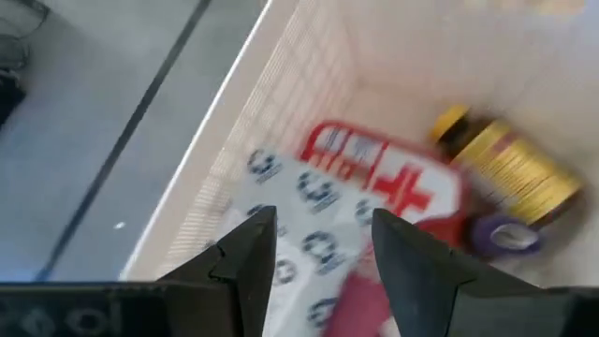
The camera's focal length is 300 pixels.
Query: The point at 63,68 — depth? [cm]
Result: About 191.1 cm
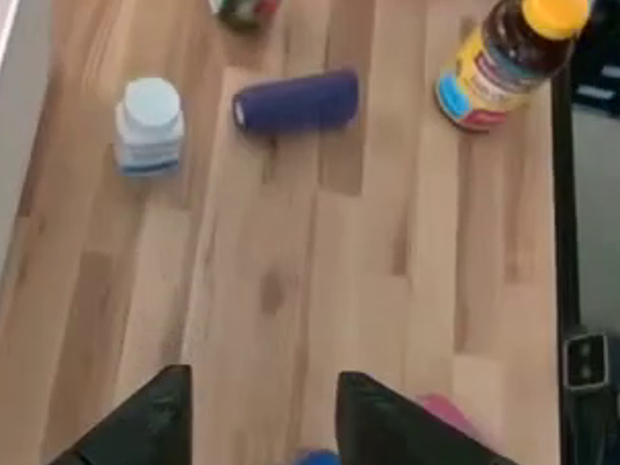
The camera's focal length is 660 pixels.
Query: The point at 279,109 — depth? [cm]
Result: About 55.9 cm
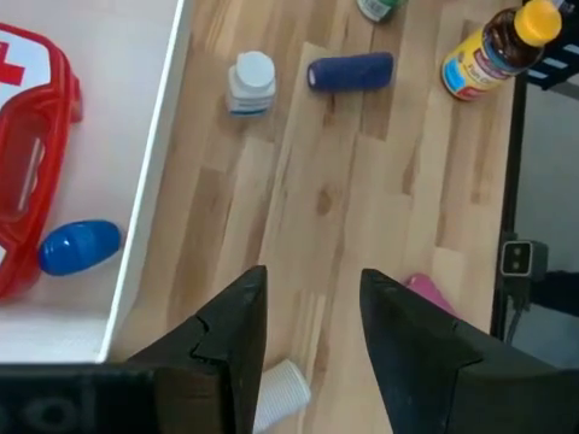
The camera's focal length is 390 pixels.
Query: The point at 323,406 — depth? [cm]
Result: About 44.7 cm
